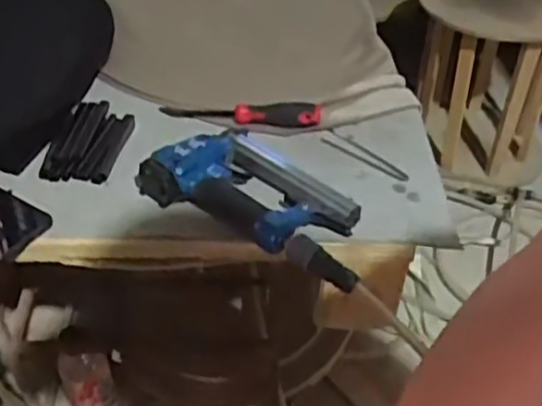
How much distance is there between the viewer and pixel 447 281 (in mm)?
1273

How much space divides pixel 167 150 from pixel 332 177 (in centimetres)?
17.7

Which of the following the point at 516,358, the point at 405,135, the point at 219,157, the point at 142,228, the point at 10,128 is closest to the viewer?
the point at 516,358

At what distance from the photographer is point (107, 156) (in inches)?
33.88

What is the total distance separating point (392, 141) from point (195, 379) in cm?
45.1

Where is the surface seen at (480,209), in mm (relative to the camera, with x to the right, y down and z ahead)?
(405, 13, 1402)

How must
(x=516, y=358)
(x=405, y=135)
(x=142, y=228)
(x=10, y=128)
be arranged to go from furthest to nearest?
(x=10, y=128) → (x=405, y=135) → (x=142, y=228) → (x=516, y=358)

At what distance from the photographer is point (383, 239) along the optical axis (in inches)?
28.46

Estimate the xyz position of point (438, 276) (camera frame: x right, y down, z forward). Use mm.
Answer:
(295, 129, 1269)

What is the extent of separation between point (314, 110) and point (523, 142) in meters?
0.76

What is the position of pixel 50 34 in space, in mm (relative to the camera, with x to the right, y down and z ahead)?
(-361, -276, 1158)

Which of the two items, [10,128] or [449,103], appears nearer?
[10,128]

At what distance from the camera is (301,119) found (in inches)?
33.19

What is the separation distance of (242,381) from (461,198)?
62.3 centimetres

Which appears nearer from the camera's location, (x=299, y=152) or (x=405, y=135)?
(x=299, y=152)

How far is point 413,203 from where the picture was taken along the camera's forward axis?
0.78m

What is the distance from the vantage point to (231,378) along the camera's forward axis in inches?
40.30

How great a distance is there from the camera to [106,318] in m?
1.03

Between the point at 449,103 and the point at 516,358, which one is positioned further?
the point at 449,103

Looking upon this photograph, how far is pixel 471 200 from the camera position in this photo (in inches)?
55.27

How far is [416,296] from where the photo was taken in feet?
4.06

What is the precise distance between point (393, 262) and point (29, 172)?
417 mm

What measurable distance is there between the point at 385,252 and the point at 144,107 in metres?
0.37
